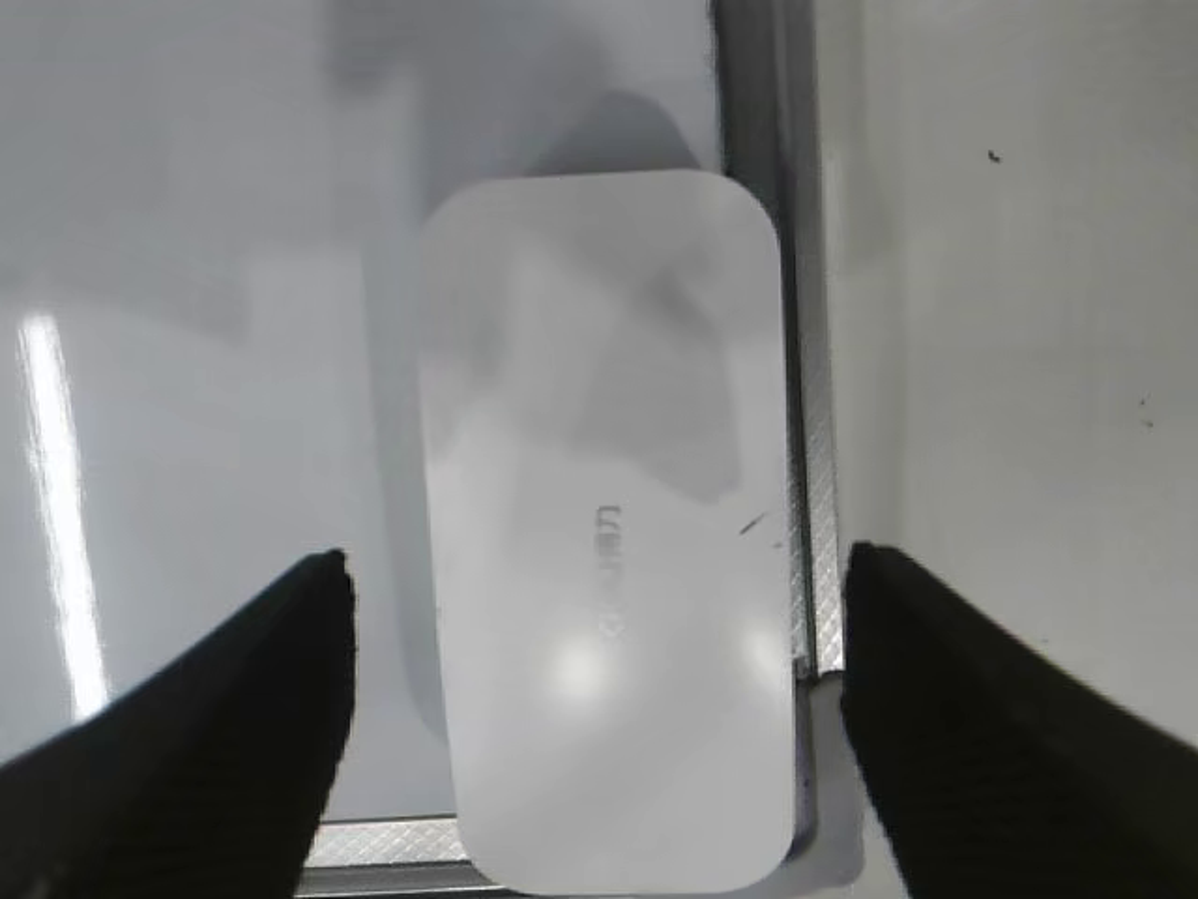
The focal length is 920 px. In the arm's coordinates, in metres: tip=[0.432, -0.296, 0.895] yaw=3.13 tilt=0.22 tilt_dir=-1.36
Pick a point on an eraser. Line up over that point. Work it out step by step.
Eraser: pixel (599, 544)
Where the gripper would land: (599, 529)
Error right in the image ≈ 0.000 m
Error up in the image ≈ -0.003 m
Image right, in the arm's axes = (cos(yaw), sin(yaw)) = (cos(3.13), sin(3.13)) = (-1.000, 0.012)
Image up, in the arm's axes = (-sin(yaw), cos(yaw)) = (-0.012, -1.000)
Move = error right × image right + error up × image up = 0.000 × (-1.000, 0.012) + (-0.003) × (-0.012, -1.000) = (0.000, 0.003) m
Goal = tip + move = (0.432, -0.296) + (0.000, 0.003) = (0.432, -0.293) m
Distance to move = √(0.000² + 0.003²) = 0.003 m
Lined up before the move (within 0.02 m)? 0.003 < 0.02, so yes
